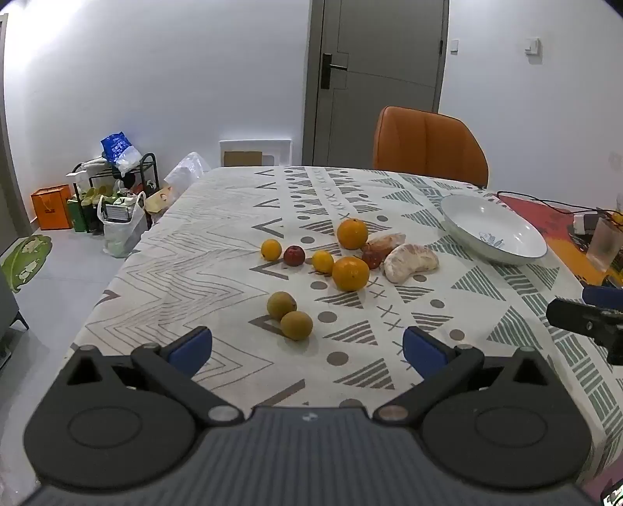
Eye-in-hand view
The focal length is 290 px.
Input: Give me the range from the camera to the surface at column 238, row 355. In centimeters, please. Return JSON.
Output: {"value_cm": 22.7}
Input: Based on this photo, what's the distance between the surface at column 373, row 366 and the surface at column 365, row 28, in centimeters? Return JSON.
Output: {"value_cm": 187.3}
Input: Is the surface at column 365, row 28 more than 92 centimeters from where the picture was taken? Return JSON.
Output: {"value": true}
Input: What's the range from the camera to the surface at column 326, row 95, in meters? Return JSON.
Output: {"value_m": 1.570}
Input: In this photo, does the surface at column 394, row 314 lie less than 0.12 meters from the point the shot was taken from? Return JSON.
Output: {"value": false}
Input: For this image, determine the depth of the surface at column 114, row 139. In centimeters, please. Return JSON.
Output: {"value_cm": 142.5}
